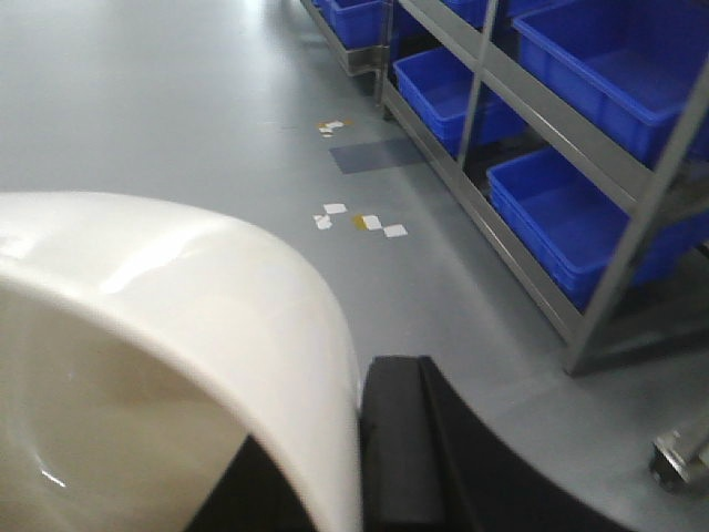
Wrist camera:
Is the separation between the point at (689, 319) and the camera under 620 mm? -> no
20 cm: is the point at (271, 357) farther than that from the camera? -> no
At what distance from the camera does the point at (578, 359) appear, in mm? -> The estimated depth of the point at (578, 359) from the camera is 1208 mm.
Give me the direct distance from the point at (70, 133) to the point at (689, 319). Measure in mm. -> Taking depth into account, the point at (70, 133) and the point at (689, 319) are 2073 mm apart.
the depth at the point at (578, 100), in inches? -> From the viewpoint of this photo, the point at (578, 100) is 42.4 in away.
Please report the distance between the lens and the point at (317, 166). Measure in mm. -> The z-distance from the camera to the point at (317, 166) is 1886 mm.
